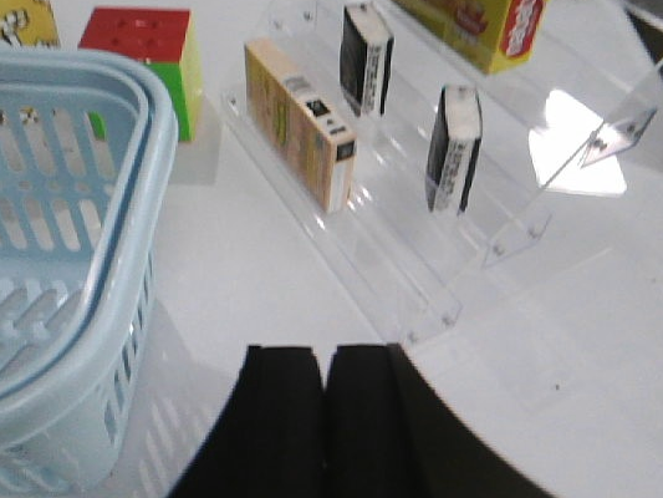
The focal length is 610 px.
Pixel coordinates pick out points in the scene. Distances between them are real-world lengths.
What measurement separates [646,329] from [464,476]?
0.458 metres

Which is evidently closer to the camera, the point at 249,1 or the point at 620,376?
the point at 620,376

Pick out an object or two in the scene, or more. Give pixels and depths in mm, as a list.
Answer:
- tan carton (297, 121): 493 mm

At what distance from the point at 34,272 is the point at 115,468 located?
0.164 m

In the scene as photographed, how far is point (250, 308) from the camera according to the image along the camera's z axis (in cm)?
46.3

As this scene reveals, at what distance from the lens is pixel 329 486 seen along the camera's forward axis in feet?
0.280

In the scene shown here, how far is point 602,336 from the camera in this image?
471mm

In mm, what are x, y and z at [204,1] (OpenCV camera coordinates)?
(-152, -297, 725)

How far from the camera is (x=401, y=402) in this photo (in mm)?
97

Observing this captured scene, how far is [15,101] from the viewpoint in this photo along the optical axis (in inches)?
13.77

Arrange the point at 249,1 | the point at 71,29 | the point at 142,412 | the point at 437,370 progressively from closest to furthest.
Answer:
the point at 142,412 < the point at 437,370 < the point at 71,29 < the point at 249,1

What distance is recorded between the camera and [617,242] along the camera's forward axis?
0.531 meters

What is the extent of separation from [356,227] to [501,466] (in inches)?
17.36

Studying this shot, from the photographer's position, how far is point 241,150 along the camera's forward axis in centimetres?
57.0

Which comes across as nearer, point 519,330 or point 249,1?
point 519,330

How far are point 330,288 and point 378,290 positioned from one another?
38 mm

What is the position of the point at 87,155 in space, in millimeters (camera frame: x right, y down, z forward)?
(-152, -59, 378)

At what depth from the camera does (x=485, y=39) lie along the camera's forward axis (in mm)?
409
